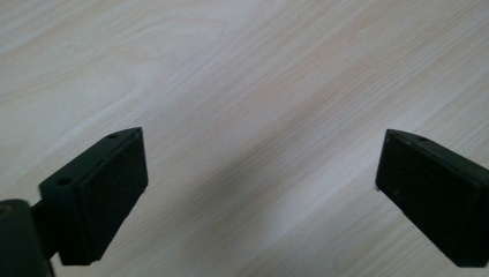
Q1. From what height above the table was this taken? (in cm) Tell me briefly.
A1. The camera is 15.2 cm above the table.

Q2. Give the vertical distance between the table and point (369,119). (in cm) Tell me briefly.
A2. Relative to the table, the height of point (369,119) is 0.0 cm.

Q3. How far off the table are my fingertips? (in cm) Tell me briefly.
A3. To bring its tips level with the table, the hand must descend 4.2 cm.

